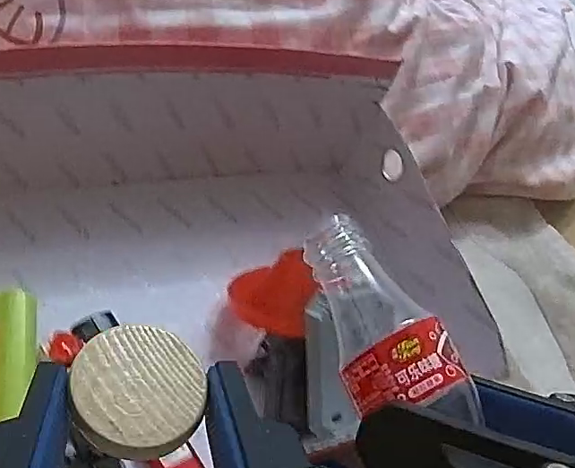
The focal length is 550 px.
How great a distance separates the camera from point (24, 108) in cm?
21.8

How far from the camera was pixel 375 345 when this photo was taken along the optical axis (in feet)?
0.448

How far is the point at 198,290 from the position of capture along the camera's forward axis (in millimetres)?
262

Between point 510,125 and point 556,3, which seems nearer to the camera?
point 510,125

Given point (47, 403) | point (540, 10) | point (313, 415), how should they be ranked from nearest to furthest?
point (47, 403), point (313, 415), point (540, 10)

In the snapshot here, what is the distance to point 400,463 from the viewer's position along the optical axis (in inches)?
4.71

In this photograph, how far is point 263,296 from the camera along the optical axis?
239 millimetres

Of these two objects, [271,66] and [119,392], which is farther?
[271,66]

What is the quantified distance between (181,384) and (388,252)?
0.219 meters

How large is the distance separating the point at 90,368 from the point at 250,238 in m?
0.186

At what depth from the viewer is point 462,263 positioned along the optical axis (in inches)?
10.51

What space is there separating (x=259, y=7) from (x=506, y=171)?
0.827 ft

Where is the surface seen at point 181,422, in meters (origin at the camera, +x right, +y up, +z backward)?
(-0.021, -0.039, -0.108)

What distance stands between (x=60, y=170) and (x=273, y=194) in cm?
12.1

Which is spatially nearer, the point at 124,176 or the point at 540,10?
the point at 124,176

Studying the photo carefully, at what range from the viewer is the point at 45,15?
0.257 m

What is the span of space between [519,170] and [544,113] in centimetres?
5.7

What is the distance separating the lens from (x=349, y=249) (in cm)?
15.5

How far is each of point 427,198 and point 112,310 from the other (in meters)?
0.170

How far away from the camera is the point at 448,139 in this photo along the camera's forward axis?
1.188ft

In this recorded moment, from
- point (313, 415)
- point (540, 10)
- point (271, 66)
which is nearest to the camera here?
point (313, 415)

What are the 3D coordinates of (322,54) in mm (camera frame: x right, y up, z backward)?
(20, 87, -260)

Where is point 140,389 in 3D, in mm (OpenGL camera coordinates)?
(-30, -33, -110)
